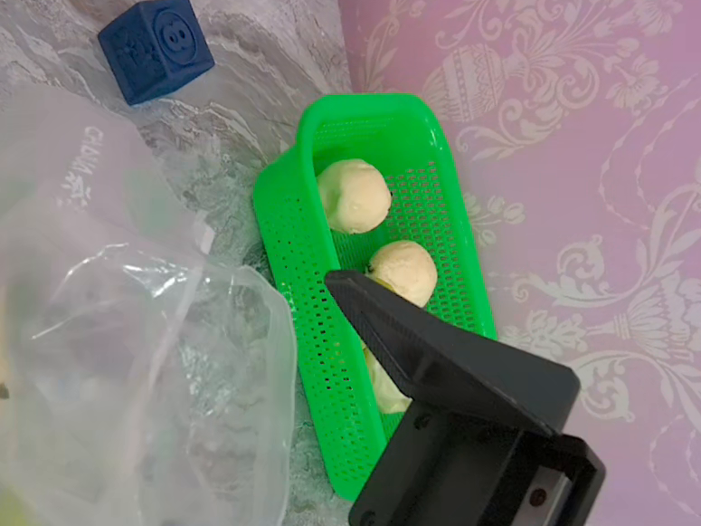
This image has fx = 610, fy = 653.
From the viewpoint of this photo, the blue cube is 43.4 centimeters away.
The green basket at (378, 142) has a depth from the camera of 66.0 centimeters.
A grasp on the blue cube requires a jaw opening of about 7.3 centimeters.
